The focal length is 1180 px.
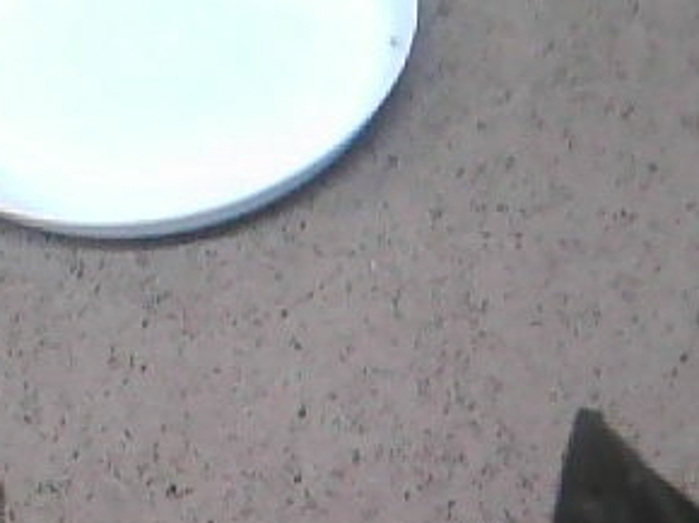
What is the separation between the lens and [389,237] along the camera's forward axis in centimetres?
35.7

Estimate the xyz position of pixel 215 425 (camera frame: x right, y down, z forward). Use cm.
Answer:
(-3.7, 4.5, 32.2)

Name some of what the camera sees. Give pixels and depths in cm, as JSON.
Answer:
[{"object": "plate", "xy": [143, 30], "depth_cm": 41.0}]

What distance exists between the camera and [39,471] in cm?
31.5

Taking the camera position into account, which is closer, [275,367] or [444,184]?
[275,367]

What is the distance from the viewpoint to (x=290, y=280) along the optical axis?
34.9 cm

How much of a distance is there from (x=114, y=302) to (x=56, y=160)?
2.34 inches

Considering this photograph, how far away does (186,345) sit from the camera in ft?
1.10

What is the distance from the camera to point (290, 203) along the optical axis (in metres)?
0.36

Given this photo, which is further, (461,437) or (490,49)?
(490,49)

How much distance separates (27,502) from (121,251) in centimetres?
8.3

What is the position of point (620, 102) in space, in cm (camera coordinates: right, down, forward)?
(8.6, -5.1, 38.3)

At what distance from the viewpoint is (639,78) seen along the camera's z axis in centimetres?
38.8

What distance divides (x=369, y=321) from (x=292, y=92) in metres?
0.09

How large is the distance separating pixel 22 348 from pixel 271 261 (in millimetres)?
77

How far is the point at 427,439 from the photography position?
1.043 feet

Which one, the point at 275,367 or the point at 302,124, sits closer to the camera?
the point at 275,367

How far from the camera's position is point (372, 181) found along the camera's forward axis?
369 mm
